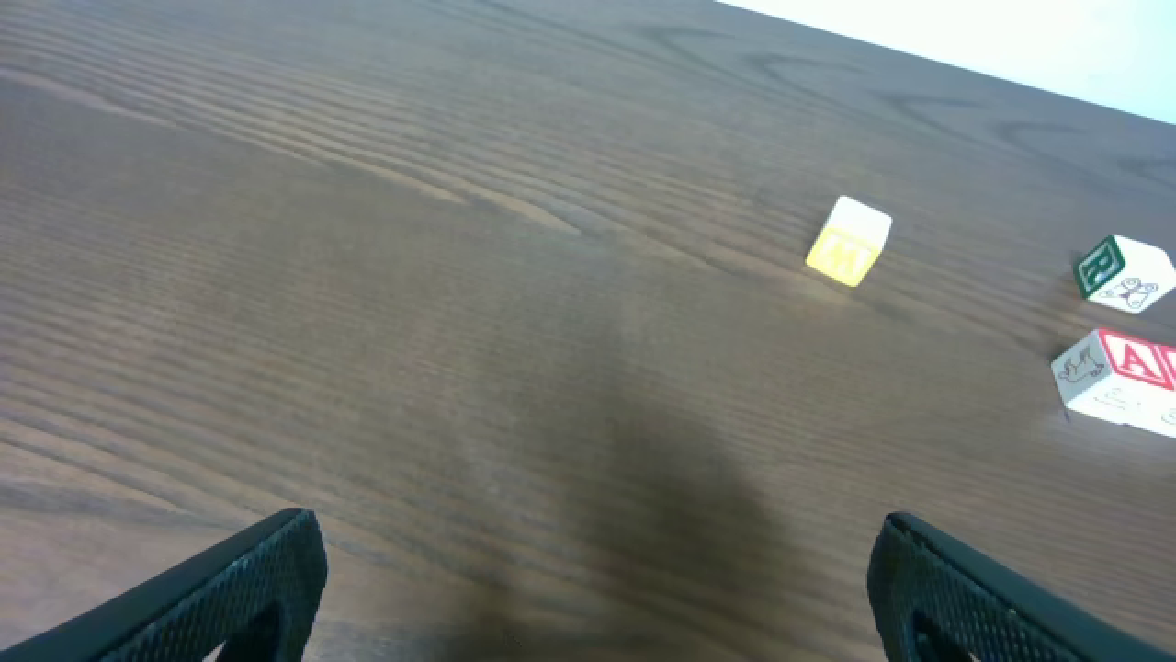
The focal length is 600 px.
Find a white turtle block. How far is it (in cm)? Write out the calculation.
Position in the image: (1112, 377)
Endpoints: (1100, 418), (1125, 335)
Apparent size = sqrt((1125 - 1100)^2 + (418 - 335)^2) = 87 px
Real size ≈ 4.2 cm
Distance = focal length * real size / apparent size = 600 * 4.2 / 87 = 29.0 cm
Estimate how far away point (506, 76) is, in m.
0.394
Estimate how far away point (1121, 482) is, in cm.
27.0
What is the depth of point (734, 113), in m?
0.415
